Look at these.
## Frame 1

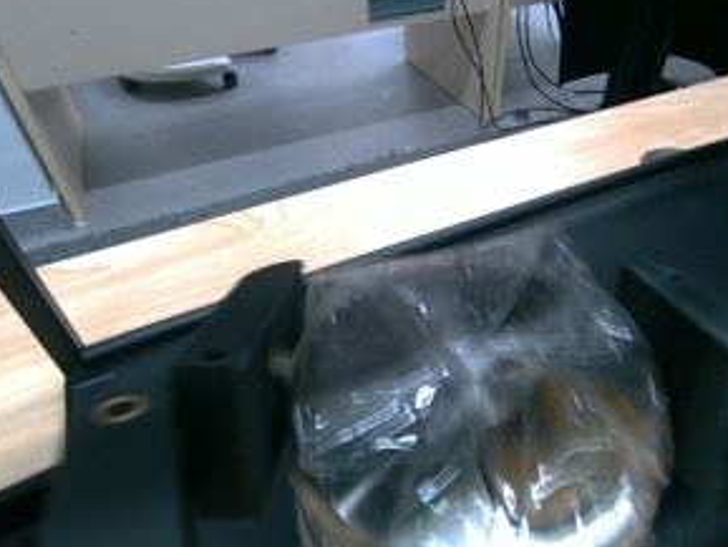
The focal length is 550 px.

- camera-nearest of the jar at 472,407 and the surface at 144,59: The jar at 472,407
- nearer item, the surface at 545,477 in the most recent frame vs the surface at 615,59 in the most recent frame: The surface at 545,477 in the most recent frame
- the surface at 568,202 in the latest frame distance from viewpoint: 28.0 cm
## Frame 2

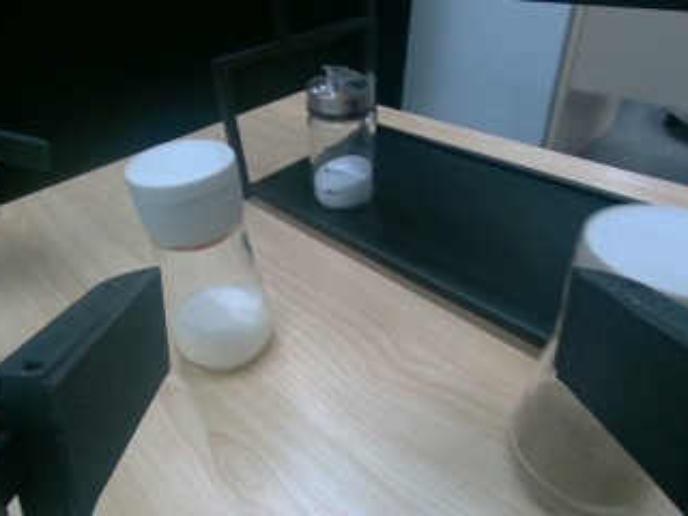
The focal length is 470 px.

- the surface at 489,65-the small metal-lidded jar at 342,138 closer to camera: The small metal-lidded jar at 342,138
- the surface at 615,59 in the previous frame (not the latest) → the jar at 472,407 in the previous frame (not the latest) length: 159.4 cm
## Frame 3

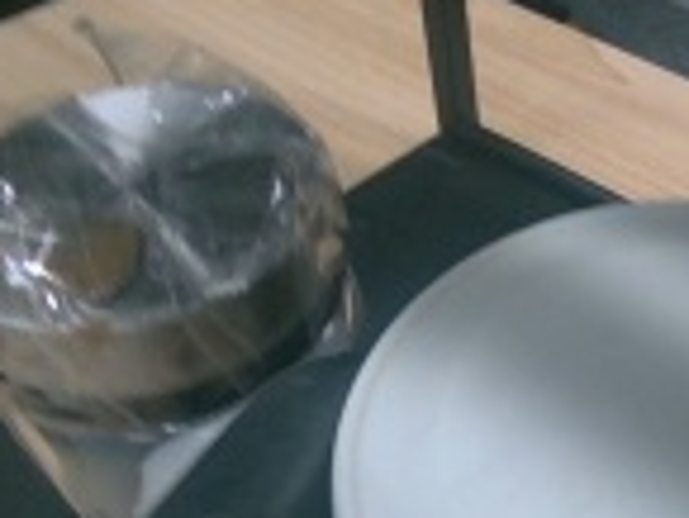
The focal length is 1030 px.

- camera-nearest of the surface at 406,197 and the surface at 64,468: The surface at 64,468
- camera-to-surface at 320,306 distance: 15.0 cm
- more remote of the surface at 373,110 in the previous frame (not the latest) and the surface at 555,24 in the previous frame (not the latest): The surface at 555,24 in the previous frame (not the latest)
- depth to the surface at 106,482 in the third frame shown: 15.7 cm
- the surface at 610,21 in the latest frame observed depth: 167.0 cm
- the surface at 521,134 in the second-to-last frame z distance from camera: 174.5 cm
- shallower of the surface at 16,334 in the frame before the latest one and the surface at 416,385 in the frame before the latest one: The surface at 416,385 in the frame before the latest one
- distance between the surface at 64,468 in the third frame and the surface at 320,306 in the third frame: 4.5 cm
